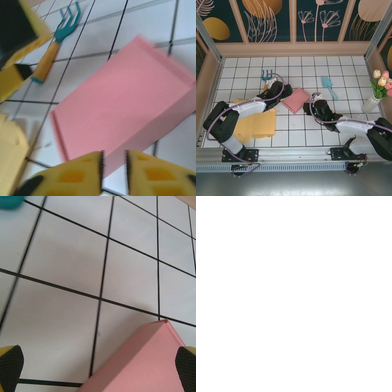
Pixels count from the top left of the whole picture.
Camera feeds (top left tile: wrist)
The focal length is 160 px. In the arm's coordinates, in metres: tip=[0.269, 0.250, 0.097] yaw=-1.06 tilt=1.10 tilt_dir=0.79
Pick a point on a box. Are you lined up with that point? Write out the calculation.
Box: pixel (119, 102)
Going straight down, the gripper lands at: (158, 175)
Gap right in the picture: about -0.015 m
Gap up in the picture: about 0.065 m
Picture right, in the arm's axes = (cos(yaw), sin(yaw)) = (cos(-1.06), sin(-1.06)) = (0.489, -0.872)
Picture up, in the arm's axes = (-sin(yaw), cos(yaw)) = (0.872, 0.489)
Move = gap right * picture right + gap up * picture up = -0.015 * (0.489, -0.872) + 0.065 * (0.872, 0.489) = (0.049, 0.045) m
Target = tip + move = (0.269, 0.250) + (0.049, 0.045) = (0.318, 0.295) m
Length of the move = sqrt(0.049^2 + 0.045^2) = 0.067 m
Lined up (within 0.02 m)? 0.067 >= 0.02, so no
